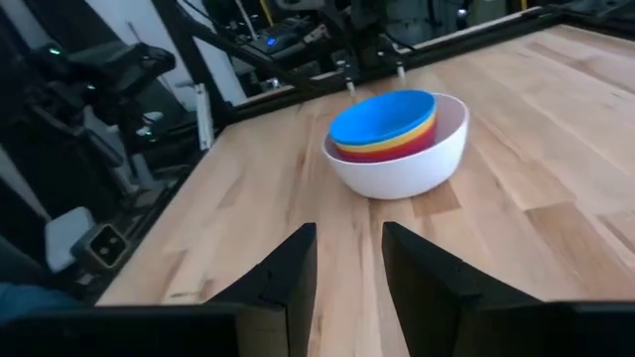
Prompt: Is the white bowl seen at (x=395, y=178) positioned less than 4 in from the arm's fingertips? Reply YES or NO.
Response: NO

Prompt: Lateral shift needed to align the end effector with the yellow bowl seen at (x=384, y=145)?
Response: 1.9 in to the right

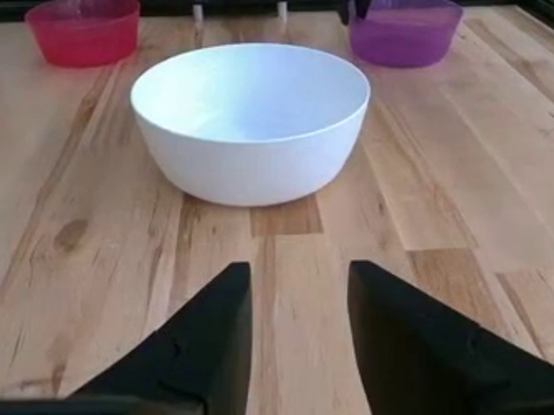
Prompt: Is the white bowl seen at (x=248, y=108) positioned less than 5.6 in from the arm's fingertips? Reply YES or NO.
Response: NO

